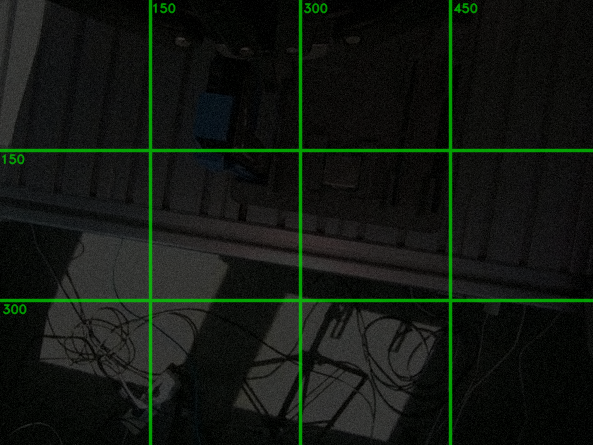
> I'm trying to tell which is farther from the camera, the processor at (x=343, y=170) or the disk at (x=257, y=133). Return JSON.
{"value": "processor"}
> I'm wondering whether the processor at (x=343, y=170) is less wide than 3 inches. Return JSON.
{"value": true}
